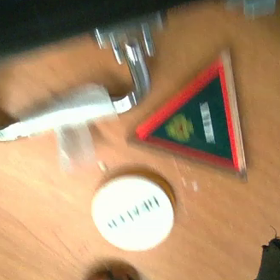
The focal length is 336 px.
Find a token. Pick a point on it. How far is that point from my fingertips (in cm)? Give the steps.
Where the fingertips would meet: pixel (98, 255), depth ≈ 9.5 cm
Token: pixel (197, 125), depth ≈ 18.2 cm
Ahead = object depth − fingertip depth = 18.2 − 9.5 = 8.7 cm
Right of the fingertips ≈ 5.5 cm
Down from the fingertips ≈ -4.0 cm
Straight-line distance = √(ahead² + right² + down²) = √(8.7² + 5.5² + (-4.0)²) = 11.0 cm
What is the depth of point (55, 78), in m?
0.189
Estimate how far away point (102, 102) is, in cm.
17.5
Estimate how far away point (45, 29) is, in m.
0.146
